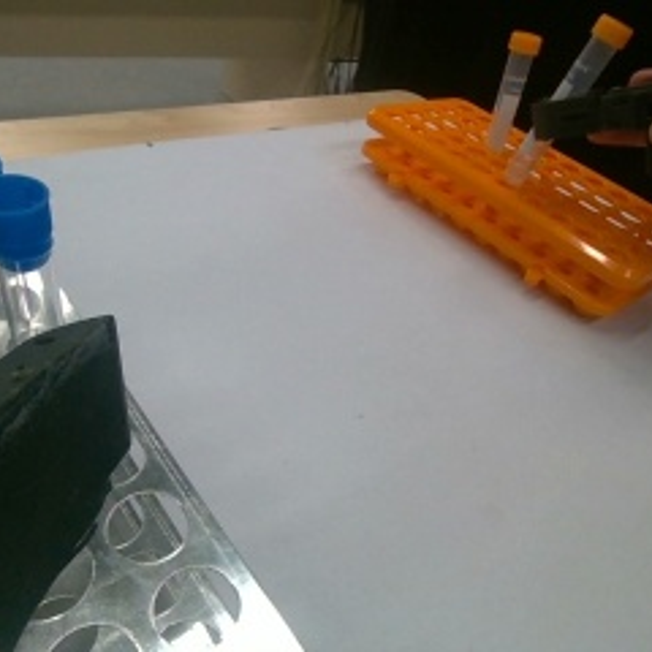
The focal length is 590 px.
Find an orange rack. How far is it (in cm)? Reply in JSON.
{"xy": [596, 245], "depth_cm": 37.2}
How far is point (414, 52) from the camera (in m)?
1.435
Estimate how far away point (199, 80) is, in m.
1.846
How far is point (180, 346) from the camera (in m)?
0.291
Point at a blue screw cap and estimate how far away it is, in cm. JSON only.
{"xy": [6, 196], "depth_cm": 14.1}
